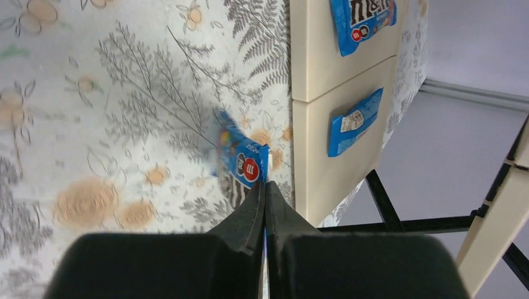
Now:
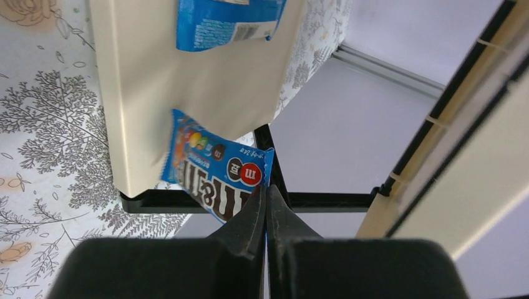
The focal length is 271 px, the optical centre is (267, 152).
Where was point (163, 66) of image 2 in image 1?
[322, 166]
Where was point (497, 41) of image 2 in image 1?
out of view
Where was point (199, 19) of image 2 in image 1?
[339, 141]
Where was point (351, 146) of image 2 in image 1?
[449, 170]
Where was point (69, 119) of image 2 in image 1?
hidden
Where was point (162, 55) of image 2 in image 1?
[322, 162]
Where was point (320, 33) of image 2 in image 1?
[404, 88]
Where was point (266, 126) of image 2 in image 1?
[374, 171]
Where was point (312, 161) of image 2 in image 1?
[415, 187]
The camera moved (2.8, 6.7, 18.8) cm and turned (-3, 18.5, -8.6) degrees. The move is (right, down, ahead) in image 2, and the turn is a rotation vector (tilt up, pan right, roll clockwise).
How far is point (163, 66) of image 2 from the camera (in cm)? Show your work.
In image 1: (322, 166)
Lens distortion: small
Without the rotation = (322, 166) rotated by (3, -18.5, 8.6) degrees = (232, 153)
Parallax in y = 153 − 66 = 87 px
Pixels from centre = 153 − 152 = 1 px
Depth = (focal length × move down − pixels from centre × move ahead) ÷ parallax = (271 × 6.7 − 1 × 18.8) ÷ 87 = (1815.7 − 18.8) ÷ 87 = 1796.9 ÷ 87 = 20.7 cm
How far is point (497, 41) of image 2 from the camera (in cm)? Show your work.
In image 1: out of view, so can't triangulate
Depth ≈ 22.3 cm
